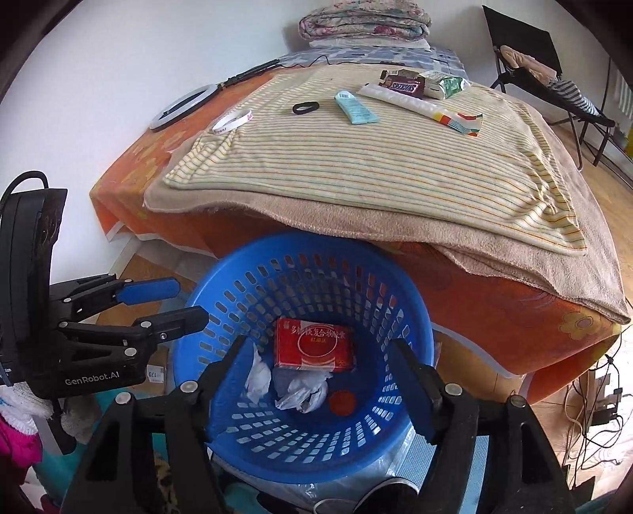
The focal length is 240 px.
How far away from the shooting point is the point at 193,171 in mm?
269

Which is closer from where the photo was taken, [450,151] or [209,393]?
[209,393]

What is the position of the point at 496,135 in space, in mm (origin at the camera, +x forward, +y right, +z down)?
(227, 246, -193)

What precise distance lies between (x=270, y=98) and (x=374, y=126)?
9.45 inches

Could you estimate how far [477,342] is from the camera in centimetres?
26.8

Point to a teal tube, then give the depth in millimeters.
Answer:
[356,109], 264 millimeters

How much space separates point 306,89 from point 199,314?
42.4 cm

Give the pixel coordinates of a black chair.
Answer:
(530, 51)

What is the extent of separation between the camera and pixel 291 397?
36.3 cm

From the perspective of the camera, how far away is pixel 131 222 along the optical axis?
1.611 feet

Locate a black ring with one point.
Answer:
(306,107)

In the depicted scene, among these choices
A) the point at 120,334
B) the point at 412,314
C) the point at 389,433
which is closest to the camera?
the point at 120,334

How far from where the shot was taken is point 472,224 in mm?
162

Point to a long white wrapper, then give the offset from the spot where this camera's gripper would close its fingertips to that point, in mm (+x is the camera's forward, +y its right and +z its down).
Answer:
(427, 109), offset (118, 146, -259)

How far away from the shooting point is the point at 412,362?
89 millimetres

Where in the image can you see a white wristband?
[234, 121]

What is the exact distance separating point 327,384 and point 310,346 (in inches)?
3.06

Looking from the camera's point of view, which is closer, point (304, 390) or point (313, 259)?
point (313, 259)

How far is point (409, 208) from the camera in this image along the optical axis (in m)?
0.178

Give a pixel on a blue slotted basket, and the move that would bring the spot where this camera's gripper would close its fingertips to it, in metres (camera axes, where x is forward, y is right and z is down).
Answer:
[222,316], offset (0.154, -0.121, 0.016)

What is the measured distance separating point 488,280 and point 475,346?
174mm

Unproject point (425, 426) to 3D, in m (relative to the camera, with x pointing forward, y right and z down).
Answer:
(0.065, 0.036, 0.051)

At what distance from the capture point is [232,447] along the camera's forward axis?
170 millimetres
